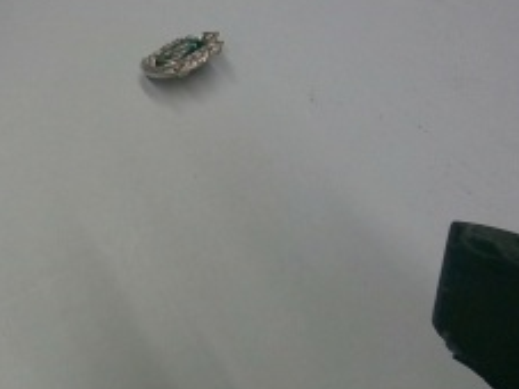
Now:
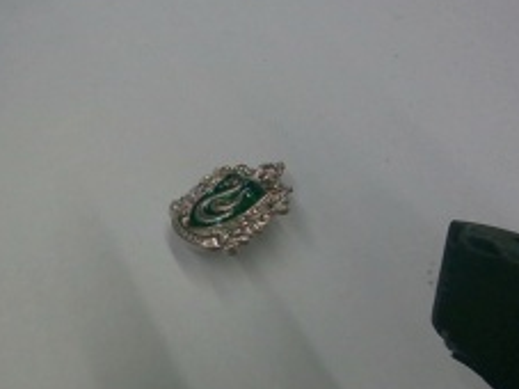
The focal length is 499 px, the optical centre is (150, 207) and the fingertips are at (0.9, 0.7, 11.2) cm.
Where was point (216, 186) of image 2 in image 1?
[173, 46]
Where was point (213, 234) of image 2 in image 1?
[171, 66]
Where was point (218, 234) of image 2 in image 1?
[174, 66]
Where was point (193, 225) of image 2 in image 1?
[158, 65]
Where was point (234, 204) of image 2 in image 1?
[184, 51]
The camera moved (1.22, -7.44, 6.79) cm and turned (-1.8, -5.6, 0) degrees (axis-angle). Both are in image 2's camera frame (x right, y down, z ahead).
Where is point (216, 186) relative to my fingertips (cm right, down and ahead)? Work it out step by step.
Match in image 1: (173, 46)
Lens distortion: small
Corrected for the turn = (173, 46) rotated by (1.8, 5.6, 0) degrees = (223, 27)
Shift in y = 27 − 186 = -159 px
Pixels from centre = 27 − 207 = -180 px
Depth = (focal length × move down − pixels from centre × move ahead) ÷ shift = (499 × (-7.44) − (-180) × 6.79) ÷ (-159) = (-3712.56 − (-1222.2)) ÷ (-159) = -2490.36 ÷ (-159) = 15.7 cm
Right of the camera = (x − centre x) × depth ÷ focal length = (216 − 150) × 15.7 ÷ 499 = 2.1 cm
Down from the camera = (y − centre y) × depth ÷ focal length = (186 − 207) × 15.7 ÷ 499 = -0.7 cm
From the fingertips = (right, down, depth) − fingertips = (2.1, -0.7, 15.7) − (0.9, 0.7, 11.2) = (1.2, -1.4, 4.5) cm
Between the fingers? no
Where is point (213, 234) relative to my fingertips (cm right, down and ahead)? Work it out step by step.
Match in image 1: (171, 66)
Lens distortion: small
Corrected for the turn = (171, 66) rotated by (1.8, 5.6, 0) degrees = (221, 48)
Shift in y = 48 − 234 = -186 px
Pixels from centre = 48 − 207 = -159 px
Depth = (focal length × move down − pixels from centre × move ahead) ÷ shift = (499 × (-7.44) − (-159) × 6.79) ÷ (-186) = (-3712.56 − (-1079.61)) ÷ (-186) = -2632.95 ÷ (-186) = 14.2 cm
Right of the camera = (x − centre x) × depth ÷ focal length = (213 − 150) × 14.2 ÷ 499 = 1.8 cm
Down from the camera = (y − centre y) × depth ÷ focal length = (234 − 207) × 14.2 ÷ 499 = 0.8 cm
From the fingertips = (right, down, depth) − fingertips = (1.8, 0.8, 14.2) − (0.9, 0.7, 11.2) = (0.9, 0.1, 3.0) cm
Between the fingers? no
